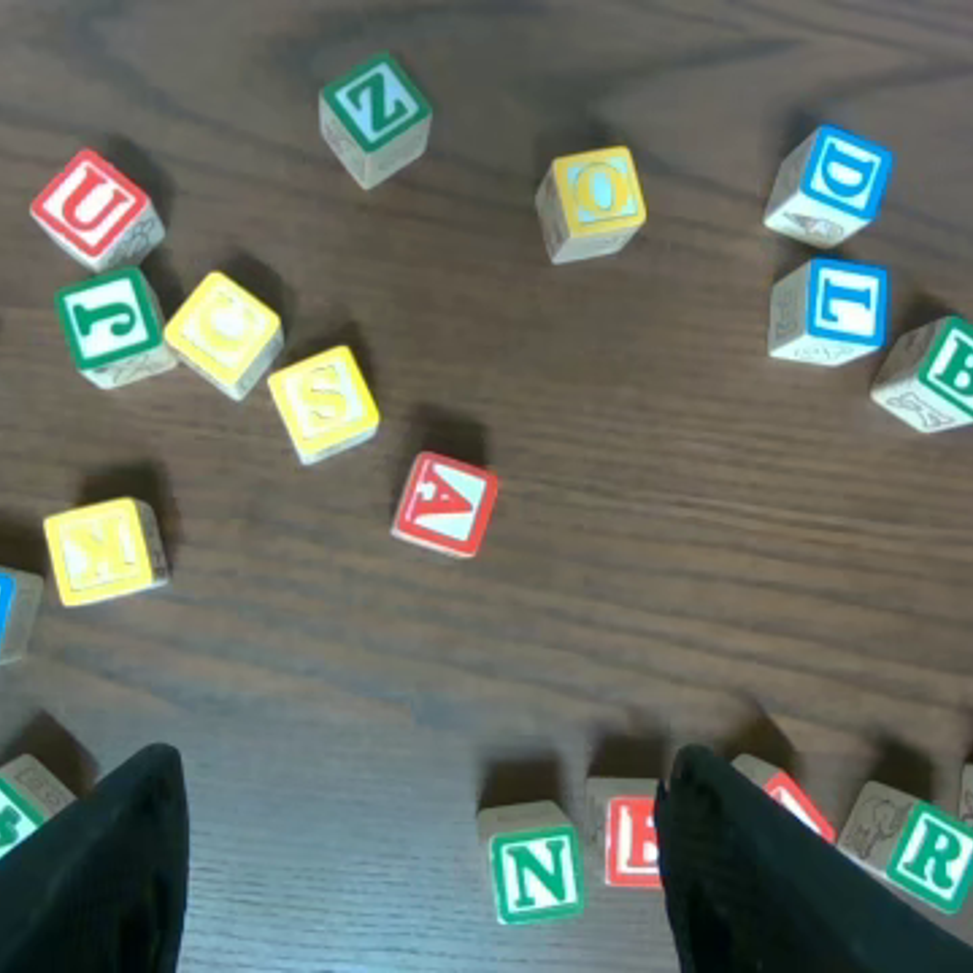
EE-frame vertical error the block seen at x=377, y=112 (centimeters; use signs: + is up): 5
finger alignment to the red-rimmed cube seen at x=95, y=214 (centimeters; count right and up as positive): [-11, 2]
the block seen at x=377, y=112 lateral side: left
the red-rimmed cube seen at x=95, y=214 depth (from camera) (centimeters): 30
